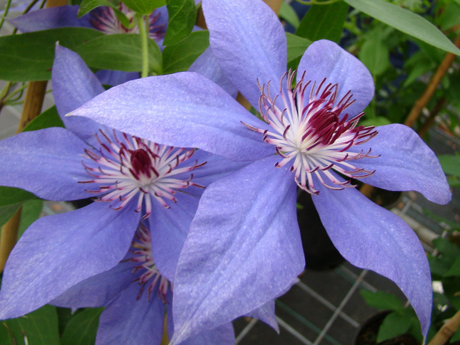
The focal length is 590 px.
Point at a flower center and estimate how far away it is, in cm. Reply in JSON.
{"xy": [313, 133], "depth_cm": 22.0}
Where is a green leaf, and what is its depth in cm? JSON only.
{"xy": [120, 53], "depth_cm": 26.7}
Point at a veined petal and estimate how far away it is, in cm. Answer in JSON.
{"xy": [179, 115], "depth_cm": 19.7}
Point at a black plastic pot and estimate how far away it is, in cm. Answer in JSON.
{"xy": [315, 237], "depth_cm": 60.3}
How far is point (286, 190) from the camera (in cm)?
21.2
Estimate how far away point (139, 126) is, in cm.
18.8
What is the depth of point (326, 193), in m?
0.222
